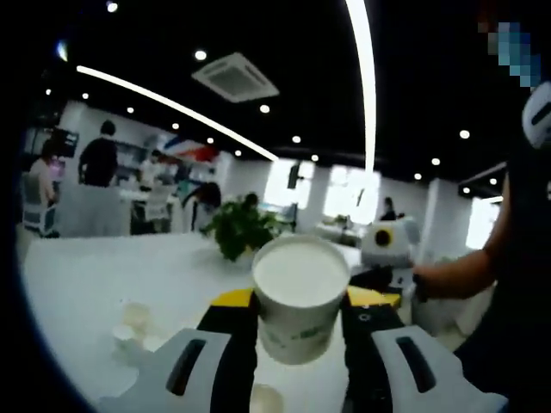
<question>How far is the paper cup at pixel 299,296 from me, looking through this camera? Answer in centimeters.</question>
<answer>8.1 centimeters.</answer>
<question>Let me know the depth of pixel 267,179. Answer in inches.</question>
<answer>243.2 inches.</answer>
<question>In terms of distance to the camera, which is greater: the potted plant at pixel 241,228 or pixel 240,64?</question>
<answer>Pixel 240,64.</answer>
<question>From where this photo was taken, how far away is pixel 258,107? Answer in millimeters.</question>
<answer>3437 millimeters.</answer>
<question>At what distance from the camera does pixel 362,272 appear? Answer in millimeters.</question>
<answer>235 millimeters.</answer>
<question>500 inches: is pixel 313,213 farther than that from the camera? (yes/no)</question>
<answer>No.</answer>
